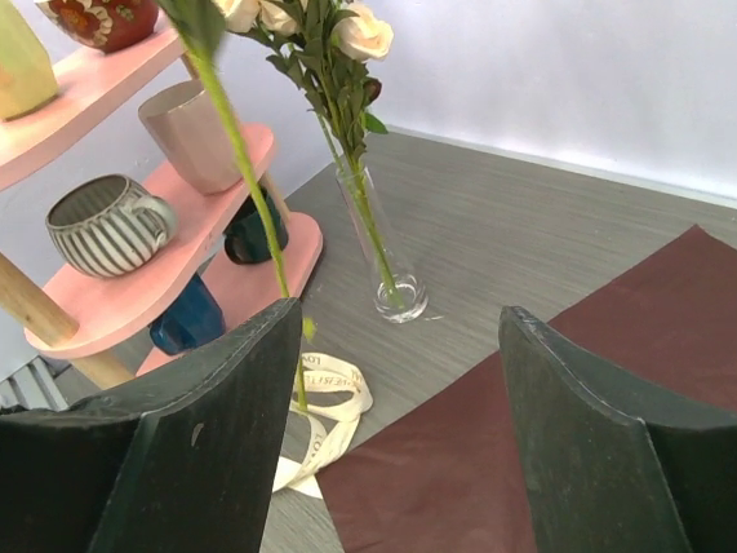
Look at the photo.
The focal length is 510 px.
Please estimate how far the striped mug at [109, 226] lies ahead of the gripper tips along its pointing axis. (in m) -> Around 0.239 m.
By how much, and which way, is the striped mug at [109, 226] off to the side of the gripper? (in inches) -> Left 11.0 in.
